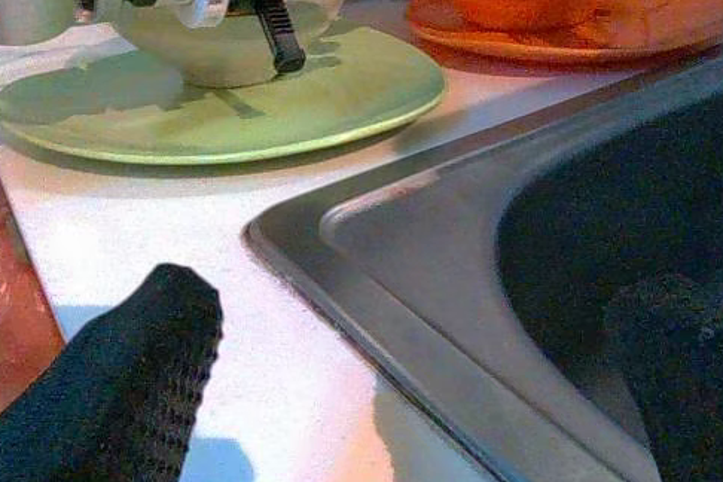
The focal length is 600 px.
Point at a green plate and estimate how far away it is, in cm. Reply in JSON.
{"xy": [122, 109], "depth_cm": 32.0}
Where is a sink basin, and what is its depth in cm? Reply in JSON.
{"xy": [469, 259], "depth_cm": 20.4}
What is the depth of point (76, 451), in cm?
6.0
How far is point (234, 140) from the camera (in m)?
0.28
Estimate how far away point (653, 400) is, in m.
0.09
